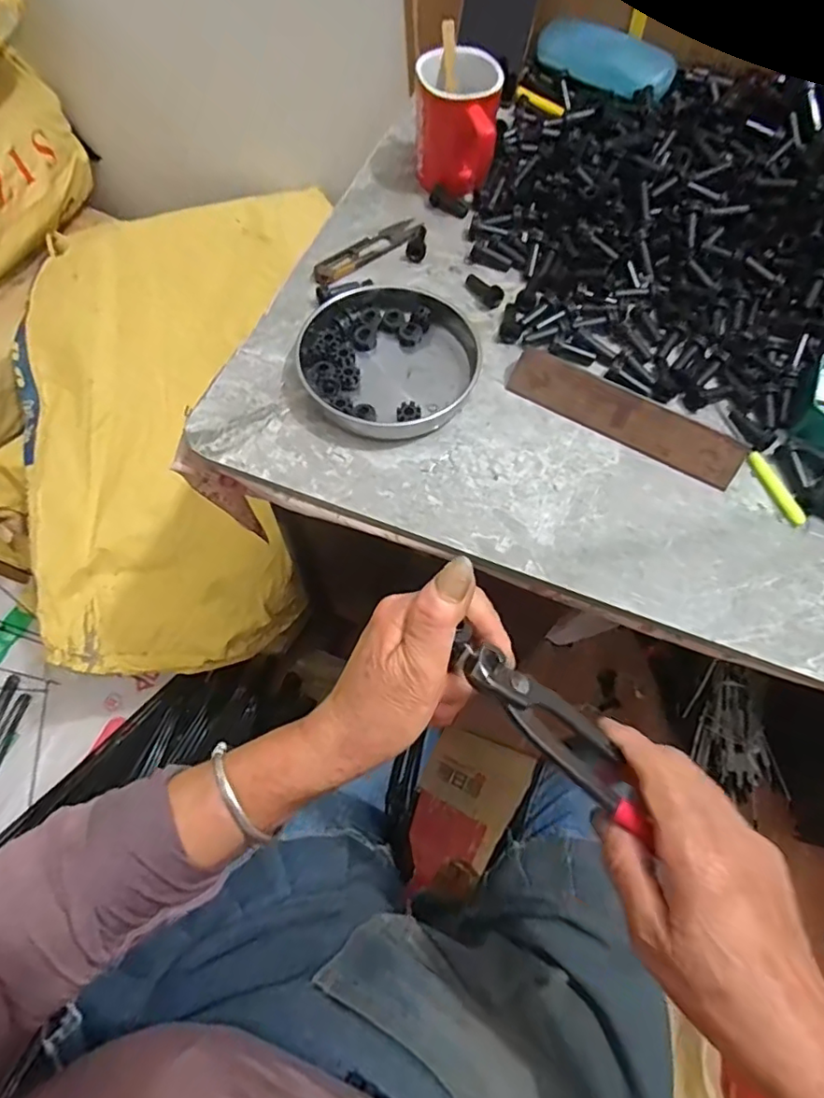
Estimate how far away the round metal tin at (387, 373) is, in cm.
45.9
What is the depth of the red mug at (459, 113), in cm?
51.9
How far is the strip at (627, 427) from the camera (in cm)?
43.6
